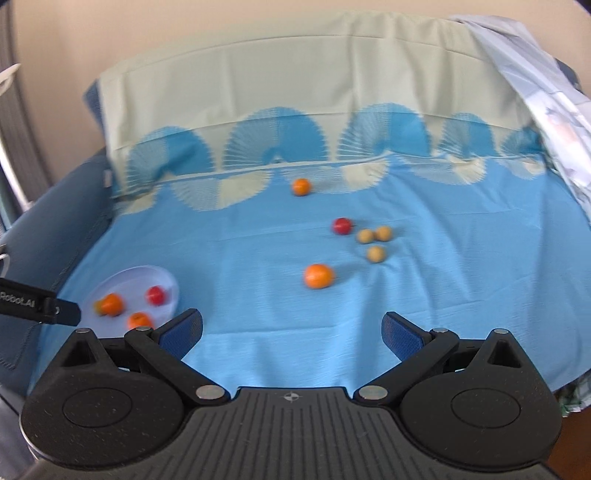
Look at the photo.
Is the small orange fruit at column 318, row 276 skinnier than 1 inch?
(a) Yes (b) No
(b) No
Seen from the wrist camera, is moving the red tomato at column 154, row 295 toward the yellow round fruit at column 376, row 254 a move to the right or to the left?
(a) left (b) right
(b) right
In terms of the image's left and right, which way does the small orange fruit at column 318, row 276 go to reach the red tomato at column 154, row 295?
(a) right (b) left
(b) left
